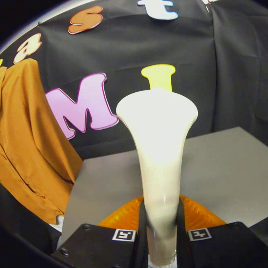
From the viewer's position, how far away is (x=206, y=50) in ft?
1.64

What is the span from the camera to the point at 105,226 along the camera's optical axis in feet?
0.25

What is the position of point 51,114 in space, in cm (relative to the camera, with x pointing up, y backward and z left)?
(5.5, -27.4, 20.2)

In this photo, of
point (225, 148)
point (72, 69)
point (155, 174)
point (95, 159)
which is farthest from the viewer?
point (72, 69)

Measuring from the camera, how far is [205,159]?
0.886ft

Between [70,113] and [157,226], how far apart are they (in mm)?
711

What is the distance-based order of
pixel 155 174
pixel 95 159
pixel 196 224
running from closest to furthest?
pixel 196 224, pixel 155 174, pixel 95 159

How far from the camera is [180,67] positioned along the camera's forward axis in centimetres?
55.7

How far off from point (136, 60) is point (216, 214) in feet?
2.22

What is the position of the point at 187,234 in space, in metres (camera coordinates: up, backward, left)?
(-0.073, -0.057, -0.029)

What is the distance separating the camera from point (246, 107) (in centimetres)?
47.4

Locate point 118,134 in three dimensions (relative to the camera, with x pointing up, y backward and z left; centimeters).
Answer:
(-0.2, -73.7, 8.4)

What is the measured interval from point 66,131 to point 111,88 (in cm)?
36.9

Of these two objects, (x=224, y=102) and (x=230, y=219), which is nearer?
(x=230, y=219)

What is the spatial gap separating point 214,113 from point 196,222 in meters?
0.78

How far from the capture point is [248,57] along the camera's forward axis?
340 mm

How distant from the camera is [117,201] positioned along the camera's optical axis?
0.759 ft

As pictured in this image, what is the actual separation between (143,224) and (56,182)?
27.9 centimetres

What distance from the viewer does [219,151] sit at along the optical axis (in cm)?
28.1

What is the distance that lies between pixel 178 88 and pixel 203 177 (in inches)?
21.08

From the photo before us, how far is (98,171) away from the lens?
33.6cm

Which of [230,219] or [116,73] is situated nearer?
[230,219]
